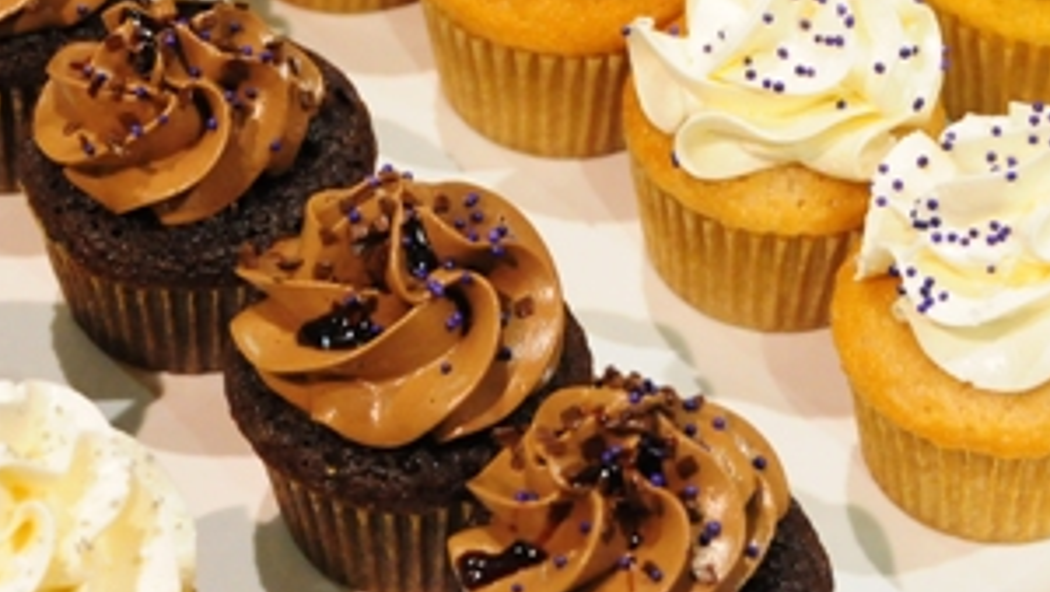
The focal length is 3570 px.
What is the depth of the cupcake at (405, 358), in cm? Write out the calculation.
Edges: (400, 171), (400, 591)
True span ≈ 6.0 cm
Span in the image = 591 − 171 = 420 px
Distance = focal length × true span ÷ span in the image = 3570 × 6.0 ÷ 420 = 51.0 cm
